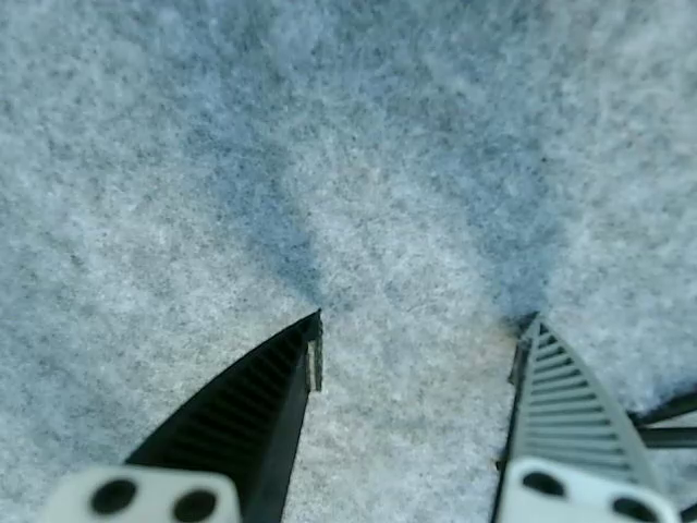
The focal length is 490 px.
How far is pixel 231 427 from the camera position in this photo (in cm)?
9.2

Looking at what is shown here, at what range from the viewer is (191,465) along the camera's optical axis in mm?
83

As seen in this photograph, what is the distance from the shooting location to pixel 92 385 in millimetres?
152

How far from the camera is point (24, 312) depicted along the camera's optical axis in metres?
0.142

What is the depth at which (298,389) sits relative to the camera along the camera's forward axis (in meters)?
0.114

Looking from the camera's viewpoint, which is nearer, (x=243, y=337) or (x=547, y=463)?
(x=547, y=463)

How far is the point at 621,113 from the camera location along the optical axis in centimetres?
11.1

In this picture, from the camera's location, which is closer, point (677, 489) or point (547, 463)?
point (547, 463)

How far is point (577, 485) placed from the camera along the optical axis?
80 mm

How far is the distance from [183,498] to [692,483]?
150 mm

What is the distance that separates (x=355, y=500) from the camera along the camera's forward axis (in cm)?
16.3

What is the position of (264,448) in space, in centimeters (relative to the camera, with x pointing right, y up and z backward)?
(-1.3, -3.5, -9.0)

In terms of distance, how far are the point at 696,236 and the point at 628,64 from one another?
46 millimetres

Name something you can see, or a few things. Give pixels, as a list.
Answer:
- grey carpet (361,141)

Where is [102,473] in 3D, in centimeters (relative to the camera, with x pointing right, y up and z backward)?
(-3.6, -3.4, -7.6)

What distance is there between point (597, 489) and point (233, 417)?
0.209 ft

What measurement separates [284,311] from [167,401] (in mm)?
51
